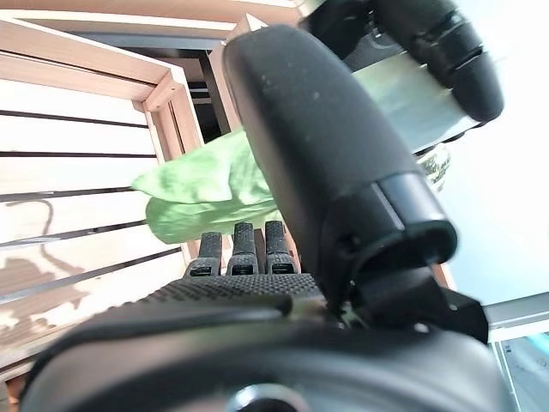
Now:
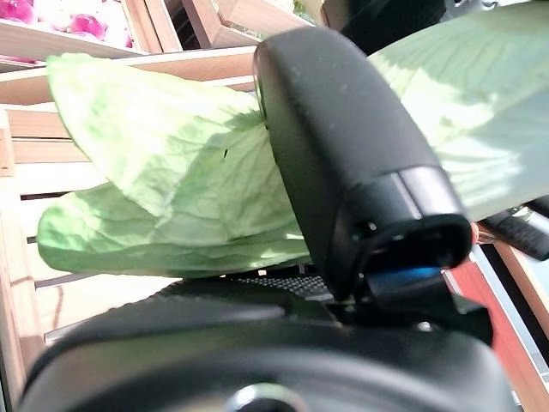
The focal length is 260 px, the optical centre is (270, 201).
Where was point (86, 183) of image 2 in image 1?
[28, 103]
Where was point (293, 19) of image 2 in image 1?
out of view
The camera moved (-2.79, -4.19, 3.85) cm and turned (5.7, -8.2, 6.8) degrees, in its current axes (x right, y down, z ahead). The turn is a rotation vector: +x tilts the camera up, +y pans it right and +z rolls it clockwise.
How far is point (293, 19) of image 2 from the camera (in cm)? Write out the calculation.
Same point in image 1: out of view, so can't triangulate
Depth by eye: about 56.5 cm
